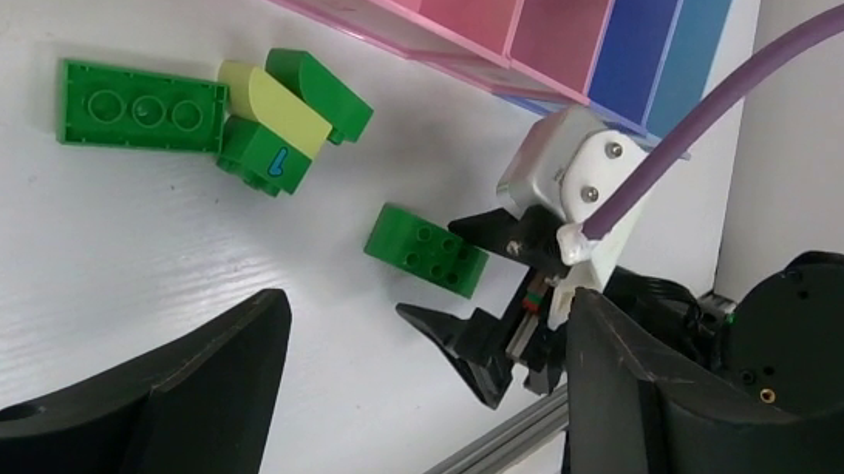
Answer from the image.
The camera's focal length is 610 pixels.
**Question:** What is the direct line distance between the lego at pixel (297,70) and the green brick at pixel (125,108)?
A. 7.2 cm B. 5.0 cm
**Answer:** A

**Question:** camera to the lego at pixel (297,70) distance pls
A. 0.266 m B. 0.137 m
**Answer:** A

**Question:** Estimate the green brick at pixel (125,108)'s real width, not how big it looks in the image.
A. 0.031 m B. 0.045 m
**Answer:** A

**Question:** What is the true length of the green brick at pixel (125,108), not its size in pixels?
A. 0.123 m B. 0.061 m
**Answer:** B

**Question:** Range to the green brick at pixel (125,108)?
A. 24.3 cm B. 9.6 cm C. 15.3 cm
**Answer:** A

